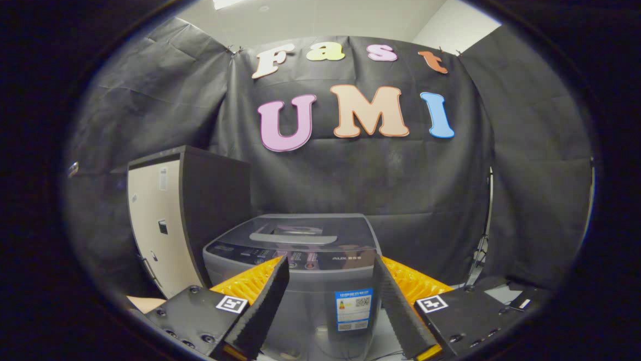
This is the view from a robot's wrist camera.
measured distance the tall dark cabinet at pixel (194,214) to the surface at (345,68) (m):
0.966
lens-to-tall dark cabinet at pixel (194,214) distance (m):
0.312
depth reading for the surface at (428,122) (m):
0.680
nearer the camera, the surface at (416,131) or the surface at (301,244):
surface at (301,244)
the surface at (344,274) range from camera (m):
0.229
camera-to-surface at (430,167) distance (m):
0.663
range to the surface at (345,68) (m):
0.767
